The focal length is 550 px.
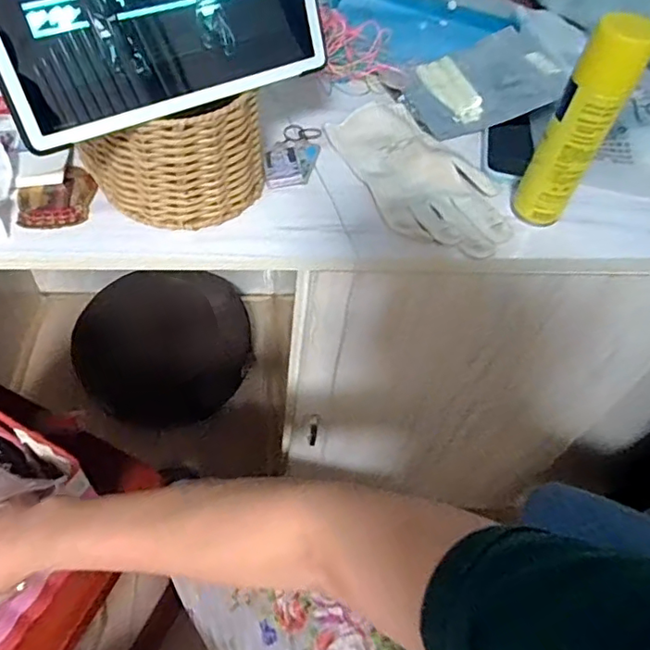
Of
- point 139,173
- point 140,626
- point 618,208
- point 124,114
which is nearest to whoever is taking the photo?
point 124,114

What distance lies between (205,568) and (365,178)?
36.3cm

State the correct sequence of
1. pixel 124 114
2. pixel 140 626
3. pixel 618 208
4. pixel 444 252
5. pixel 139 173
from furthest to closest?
pixel 140 626 > pixel 618 208 > pixel 444 252 > pixel 139 173 > pixel 124 114

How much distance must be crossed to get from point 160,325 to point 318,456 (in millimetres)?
551

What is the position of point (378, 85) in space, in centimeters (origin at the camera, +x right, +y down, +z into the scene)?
(6.1, -27.8, 62.6)

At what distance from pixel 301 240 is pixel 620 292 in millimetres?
329

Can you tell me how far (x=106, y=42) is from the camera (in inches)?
13.71

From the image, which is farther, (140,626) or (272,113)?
(140,626)

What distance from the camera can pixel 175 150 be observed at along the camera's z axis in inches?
16.12

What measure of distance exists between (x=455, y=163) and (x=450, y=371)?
10.33 inches

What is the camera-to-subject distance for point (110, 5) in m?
0.34

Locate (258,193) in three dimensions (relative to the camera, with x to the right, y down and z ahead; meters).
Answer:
(-0.062, -0.124, 0.507)

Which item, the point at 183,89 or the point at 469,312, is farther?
the point at 469,312

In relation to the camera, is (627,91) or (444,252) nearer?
(627,91)

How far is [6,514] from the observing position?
40.1 centimetres

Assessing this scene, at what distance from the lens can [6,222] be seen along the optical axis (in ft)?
1.52

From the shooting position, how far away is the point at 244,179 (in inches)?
18.75

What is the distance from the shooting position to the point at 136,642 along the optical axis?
988 millimetres

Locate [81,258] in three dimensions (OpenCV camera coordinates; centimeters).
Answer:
(-20.9, -5.8, 46.3)

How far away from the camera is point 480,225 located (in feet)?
1.64

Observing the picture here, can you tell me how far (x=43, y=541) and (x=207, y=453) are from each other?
884 mm

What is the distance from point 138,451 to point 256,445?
264 mm

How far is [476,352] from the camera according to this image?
65.2cm
